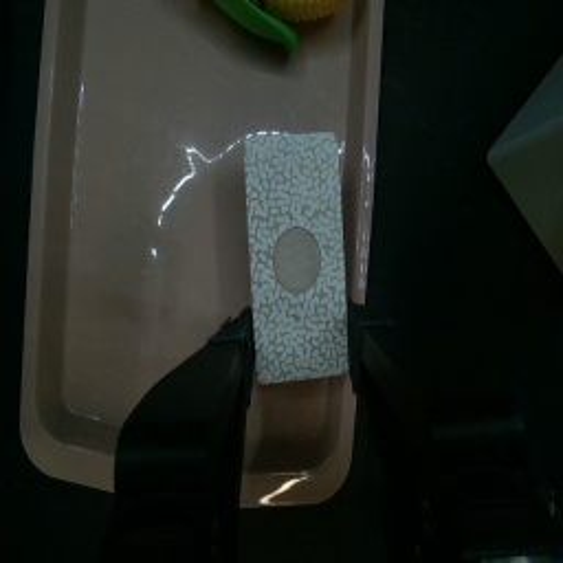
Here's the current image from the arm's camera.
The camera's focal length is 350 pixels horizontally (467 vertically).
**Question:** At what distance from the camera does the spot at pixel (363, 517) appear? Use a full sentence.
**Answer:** The estimated depth of the spot at pixel (363, 517) from the camera is 17.5 centimetres.

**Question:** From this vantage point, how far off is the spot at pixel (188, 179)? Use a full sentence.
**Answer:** The spot at pixel (188, 179) lies at roughly 17.3 centimetres from the camera.

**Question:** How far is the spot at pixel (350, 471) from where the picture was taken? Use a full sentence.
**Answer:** The depth of the spot at pixel (350, 471) is 17.4 centimetres.

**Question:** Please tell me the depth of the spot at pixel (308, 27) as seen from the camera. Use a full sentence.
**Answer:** By my estimate, the spot at pixel (308, 27) is 17.3 centimetres from the camera.

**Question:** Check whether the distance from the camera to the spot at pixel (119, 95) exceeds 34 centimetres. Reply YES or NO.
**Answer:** NO

